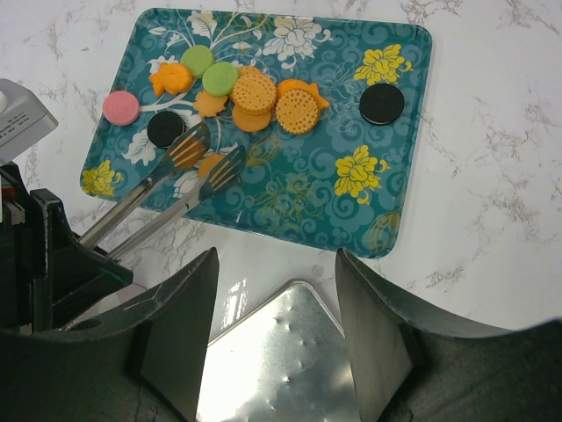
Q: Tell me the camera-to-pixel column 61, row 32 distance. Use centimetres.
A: Depth: 50.3 centimeters.
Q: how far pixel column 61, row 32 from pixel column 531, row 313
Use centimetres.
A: Roughly 68.8 centimeters in a straight line.
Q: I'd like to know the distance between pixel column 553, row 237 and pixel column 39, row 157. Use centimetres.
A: ~60.8 centimeters
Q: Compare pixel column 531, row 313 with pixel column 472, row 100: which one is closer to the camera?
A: It looks like pixel column 531, row 313 is nearer.
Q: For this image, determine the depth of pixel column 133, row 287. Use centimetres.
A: That's 37.3 centimeters.
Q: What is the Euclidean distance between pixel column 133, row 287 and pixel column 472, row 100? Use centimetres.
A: Looks like 41.8 centimeters.
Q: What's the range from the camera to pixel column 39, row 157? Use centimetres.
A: Roughly 46.0 centimeters.
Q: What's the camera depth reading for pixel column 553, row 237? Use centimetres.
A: It's 31.9 centimeters away.
